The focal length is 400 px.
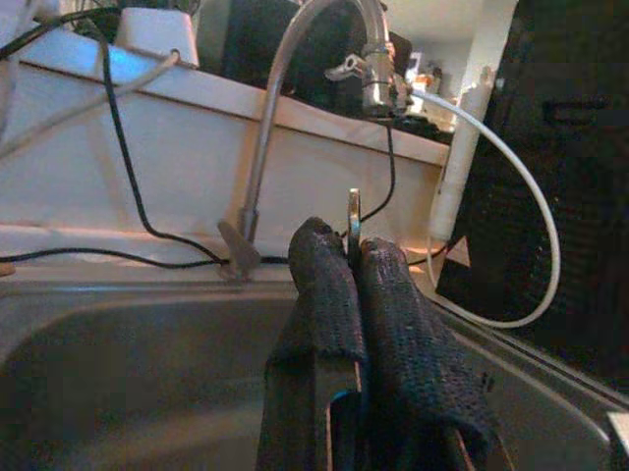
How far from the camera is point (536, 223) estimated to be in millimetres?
492

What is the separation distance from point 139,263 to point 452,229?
1.430 feet

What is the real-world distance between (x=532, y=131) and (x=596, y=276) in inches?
7.71

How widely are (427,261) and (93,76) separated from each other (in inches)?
21.48

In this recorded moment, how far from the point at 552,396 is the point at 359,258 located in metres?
0.425

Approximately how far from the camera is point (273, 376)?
0.063 metres

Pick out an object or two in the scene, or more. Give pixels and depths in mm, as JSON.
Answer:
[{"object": "curved chrome faucet", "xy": [271, 89], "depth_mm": 447}]

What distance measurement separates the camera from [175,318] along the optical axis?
1.391 ft

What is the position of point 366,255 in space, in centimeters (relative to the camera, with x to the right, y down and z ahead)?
(1.1, 0.4, 9.1)

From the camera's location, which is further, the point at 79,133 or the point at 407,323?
the point at 79,133

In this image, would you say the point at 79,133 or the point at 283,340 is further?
the point at 79,133

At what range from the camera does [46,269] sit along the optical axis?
40.3 cm

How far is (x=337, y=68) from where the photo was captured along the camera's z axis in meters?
0.338

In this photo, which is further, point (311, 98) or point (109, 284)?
point (311, 98)

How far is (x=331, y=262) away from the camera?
0.081 metres

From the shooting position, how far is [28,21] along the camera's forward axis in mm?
341

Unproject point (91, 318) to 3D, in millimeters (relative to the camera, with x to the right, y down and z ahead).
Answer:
(-210, 74, 366)

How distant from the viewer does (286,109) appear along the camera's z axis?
501 mm
